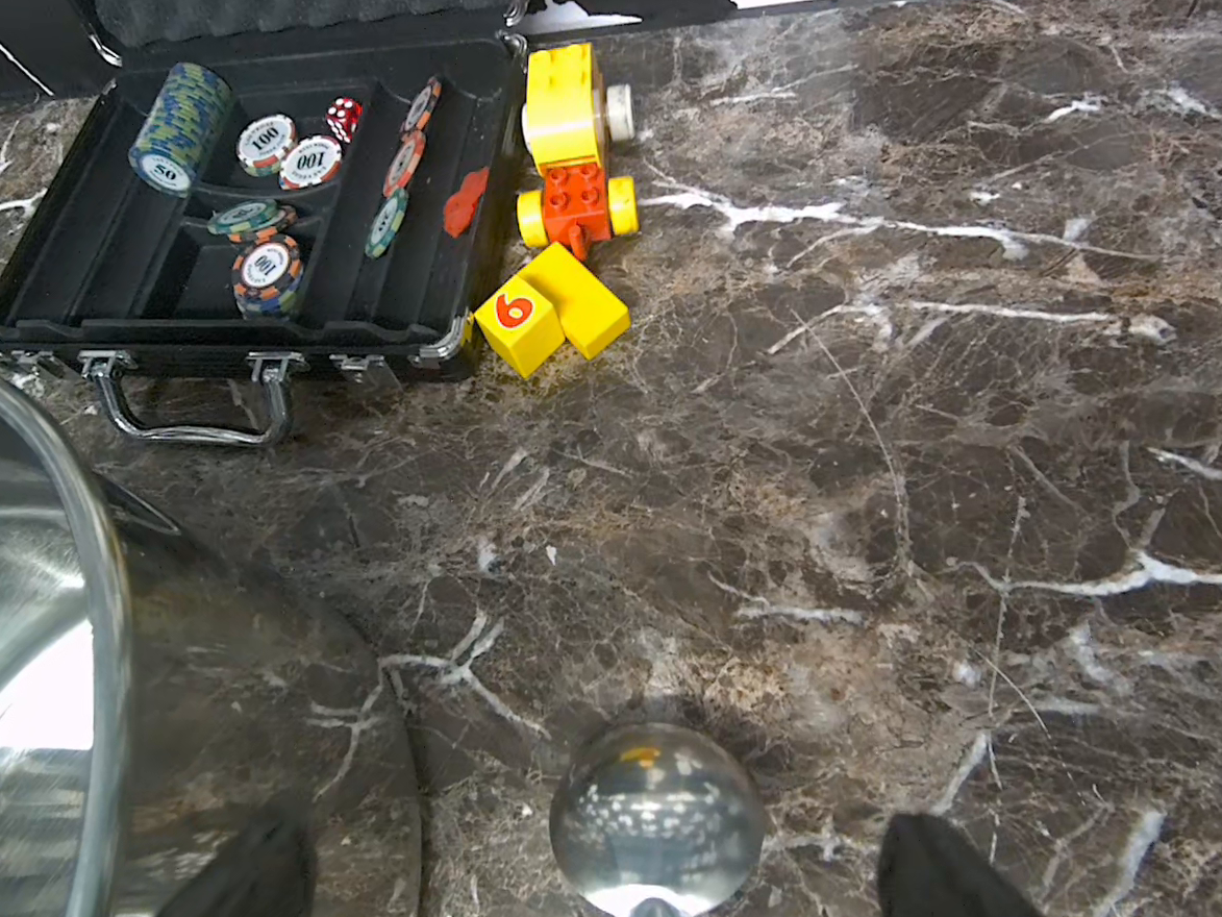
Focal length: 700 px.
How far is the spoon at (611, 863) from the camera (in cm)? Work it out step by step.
Actual span ≈ 5.5 cm
Endpoints: (551, 838), (713, 907)
Span in the image = √((713 - 551)² + (907 - 838)²) = 176 px
Distance = focal length × actual span / span in the image = 700 × 5.5 / 176 = 21.9 cm
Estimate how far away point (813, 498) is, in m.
0.296
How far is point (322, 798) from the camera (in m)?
0.208
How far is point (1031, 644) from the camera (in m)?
0.259
